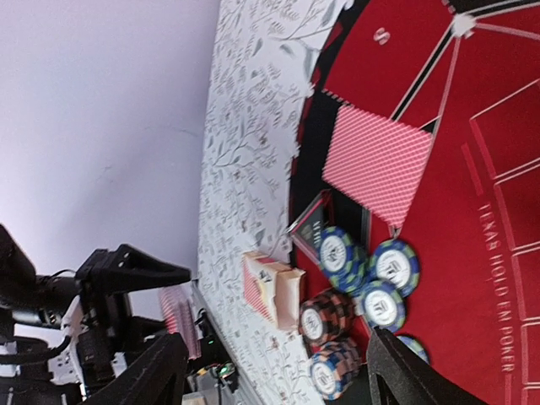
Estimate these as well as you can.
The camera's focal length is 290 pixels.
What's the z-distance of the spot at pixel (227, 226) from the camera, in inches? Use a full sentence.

The distance between the lens and the spot at pixel (227, 226) is 18.1in.

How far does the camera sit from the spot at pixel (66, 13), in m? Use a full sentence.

From the lens, the spot at pixel (66, 13) is about 0.398m away.

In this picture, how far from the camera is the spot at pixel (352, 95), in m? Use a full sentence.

In this image, the depth of the spot at pixel (352, 95) is roughly 0.205m.

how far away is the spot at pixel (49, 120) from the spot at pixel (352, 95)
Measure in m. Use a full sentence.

As the crow flies, the spot at pixel (352, 95) to the spot at pixel (49, 120) is 0.581m.

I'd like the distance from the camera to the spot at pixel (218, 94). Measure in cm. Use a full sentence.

The depth of the spot at pixel (218, 94) is 48.8cm.

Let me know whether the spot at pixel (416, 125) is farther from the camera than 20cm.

no

